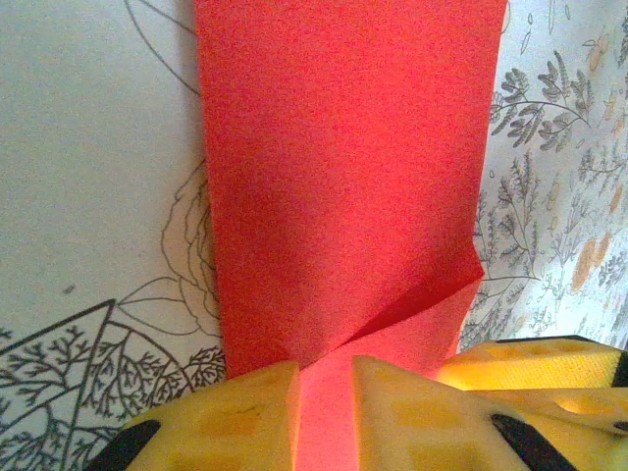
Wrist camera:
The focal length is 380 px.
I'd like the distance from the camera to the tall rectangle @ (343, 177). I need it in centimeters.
~8.6 centimeters.
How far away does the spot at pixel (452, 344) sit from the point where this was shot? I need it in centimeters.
~14.6 centimeters.
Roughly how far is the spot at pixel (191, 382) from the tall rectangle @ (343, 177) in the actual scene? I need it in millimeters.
~53 millimeters.
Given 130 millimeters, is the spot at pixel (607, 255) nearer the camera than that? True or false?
False.
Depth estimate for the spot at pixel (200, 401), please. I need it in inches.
~2.8 inches.
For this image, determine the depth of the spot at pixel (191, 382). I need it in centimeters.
~7.5 centimeters.
